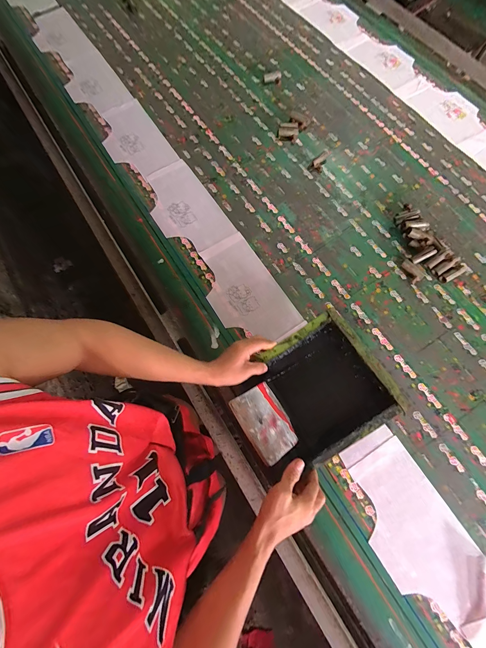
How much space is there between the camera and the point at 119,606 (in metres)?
0.238

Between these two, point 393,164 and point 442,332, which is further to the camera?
point 393,164

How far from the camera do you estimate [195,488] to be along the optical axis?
546 mm

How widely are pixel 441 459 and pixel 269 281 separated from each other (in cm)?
52.8

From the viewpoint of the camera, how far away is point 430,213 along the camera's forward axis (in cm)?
72.8

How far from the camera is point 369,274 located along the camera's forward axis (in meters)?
0.682

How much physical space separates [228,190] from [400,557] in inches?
36.26

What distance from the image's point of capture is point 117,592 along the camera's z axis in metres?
0.244

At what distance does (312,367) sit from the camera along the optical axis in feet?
1.907

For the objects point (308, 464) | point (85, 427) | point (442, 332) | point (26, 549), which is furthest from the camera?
point (442, 332)

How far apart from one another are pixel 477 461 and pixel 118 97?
1373 millimetres

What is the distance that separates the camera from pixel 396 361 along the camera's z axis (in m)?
0.616

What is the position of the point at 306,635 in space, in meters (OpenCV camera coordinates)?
(0.253, 1.242, 1.105)

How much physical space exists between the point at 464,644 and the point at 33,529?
2.354 feet

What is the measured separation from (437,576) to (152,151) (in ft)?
3.960

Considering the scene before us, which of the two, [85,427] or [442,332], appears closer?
[85,427]

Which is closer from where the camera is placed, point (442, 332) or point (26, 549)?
point (26, 549)

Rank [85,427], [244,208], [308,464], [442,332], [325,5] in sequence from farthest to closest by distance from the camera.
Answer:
1. [325,5]
2. [244,208]
3. [442,332]
4. [308,464]
5. [85,427]

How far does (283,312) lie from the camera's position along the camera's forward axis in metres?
0.651

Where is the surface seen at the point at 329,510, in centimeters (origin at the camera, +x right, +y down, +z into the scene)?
(17.0, 36.5, 53.8)

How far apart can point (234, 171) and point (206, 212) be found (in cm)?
16.5

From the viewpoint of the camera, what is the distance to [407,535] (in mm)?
519

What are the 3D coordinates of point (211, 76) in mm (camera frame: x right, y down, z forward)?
(-107, -855, 923)
